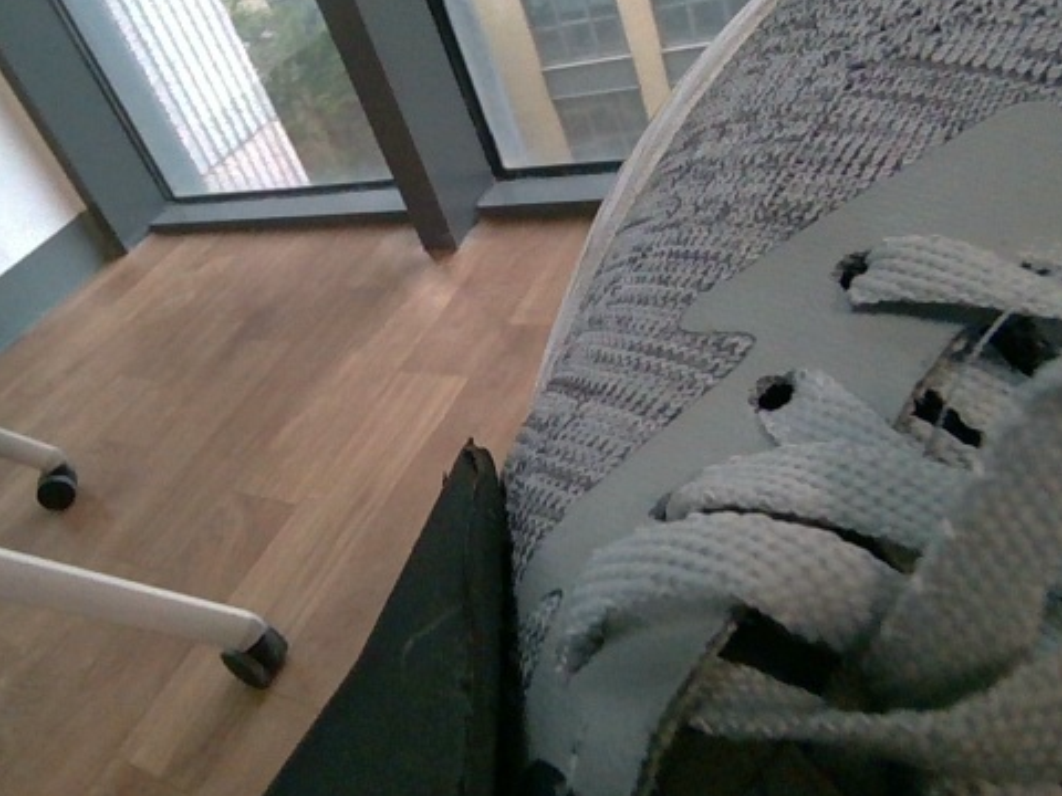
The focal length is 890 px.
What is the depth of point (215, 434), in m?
1.214
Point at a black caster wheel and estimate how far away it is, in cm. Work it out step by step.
Location: (255, 668)
Opposite edges: (235, 674), (286, 648)
Size in the image = sqrt((286 - 235)**2 + (674 - 648)**2) = 57 px
Actual size ~ 5.1 cm
Distance from the camera = focal length * actual size / size in the image = 890 * 5.1 / 57 = 79.6 cm
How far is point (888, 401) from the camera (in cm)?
6.7
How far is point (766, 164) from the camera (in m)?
0.089
